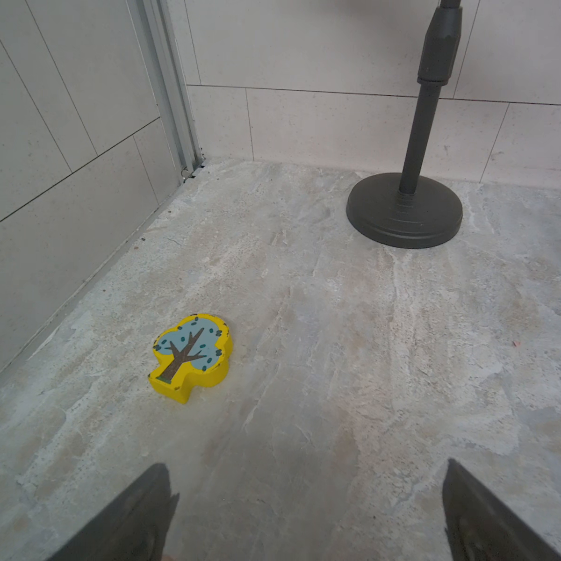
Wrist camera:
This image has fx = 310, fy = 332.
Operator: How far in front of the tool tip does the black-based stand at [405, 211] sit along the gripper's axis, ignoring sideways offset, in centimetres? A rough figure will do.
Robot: 24 centimetres.
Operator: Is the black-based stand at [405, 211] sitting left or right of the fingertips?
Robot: Right.
